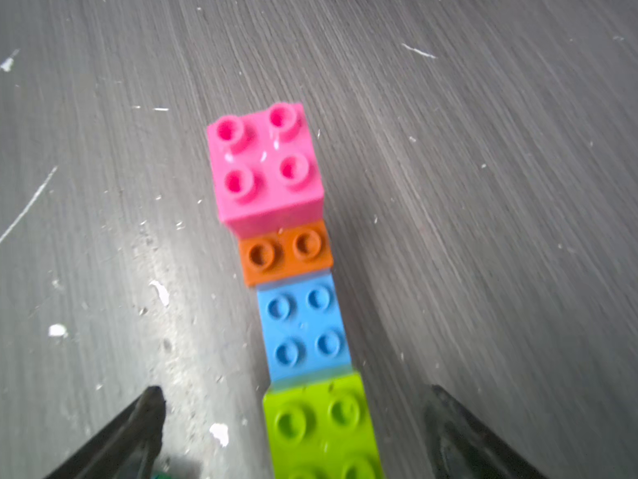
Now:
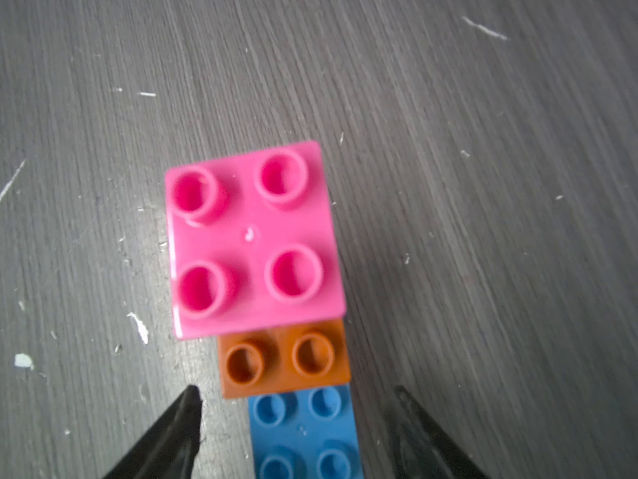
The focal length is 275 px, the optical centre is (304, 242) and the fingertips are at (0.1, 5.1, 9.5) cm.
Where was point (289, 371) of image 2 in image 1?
[291, 259]
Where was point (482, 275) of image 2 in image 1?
[433, 226]
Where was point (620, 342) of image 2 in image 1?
[539, 266]
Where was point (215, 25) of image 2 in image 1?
[215, 56]
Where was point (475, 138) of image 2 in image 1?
[419, 127]
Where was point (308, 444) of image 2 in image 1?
[307, 333]
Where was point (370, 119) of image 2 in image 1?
[339, 119]
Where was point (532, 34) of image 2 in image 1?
[452, 54]
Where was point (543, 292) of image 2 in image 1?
[479, 235]
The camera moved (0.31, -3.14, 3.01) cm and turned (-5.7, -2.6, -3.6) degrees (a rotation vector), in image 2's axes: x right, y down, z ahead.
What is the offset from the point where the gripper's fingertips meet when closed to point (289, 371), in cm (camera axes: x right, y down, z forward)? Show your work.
Same point in image 1: (291, 259)
Lens distortion: small
Without the rotation = (291, 259) rotated by (5.7, 2.6, 3.6) degrees = (303, 231)
Parallax in y = 231 - 371 = -140 px
Pixels from centre = 231 - 242 = -11 px
Depth = (focal length × move down - pixels from centre × move ahead) / parallax = (275 × (-3.14) - (-11) × 3.01) / (-140) = (-863.5 - (-33.11)) / (-140) = -830.39 / (-140) = 5.9 cm
Right of the camera ≈ -0.3 cm
Down from the camera ≈ 2.6 cm
Offset = (right, down, depth) - fingertips = (-0.3, 2.6, 5.9) - (0.1, 5.1, 9.5) = (-0.4, -2.5, -3.6) cm
Would closing now pinch that exact spot? no
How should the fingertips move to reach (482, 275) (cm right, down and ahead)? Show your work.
Same point in image 1: (433, 226)
Lens distortion: small
Without the rotation = (433, 226) rotated by (5.7, 2.6, 3.6) degrees = (452, 206)
Parallax in y = 206 - 275 = -69 px
Pixels from centre = 206 - 242 = -36 px
Depth = (focal length × move down - pixels from centre × move ahead) / parallax = (275 × (-3.14) - (-36) × 3.01) / (-69) = (-863.5 - (-108.36)) / (-69) = -755.14 / (-69) = 10.9 cm
Right of the camera = (x - centre x) × depth / focal length = (482 - 304) × 10.9 / 275 = 7.1 cm
Down from the camera = (y - centre y) × depth / focal length = (275 - 242) × 10.9 / 275 = 1.3 cm
Offset = (right, down, depth) - fingertips = (7.1, 1.3, 10.9) - (0.1, 5.1, 9.5) = (7.0, -3.8, 1.4) cm
Would closing now pinch that exact spot? no
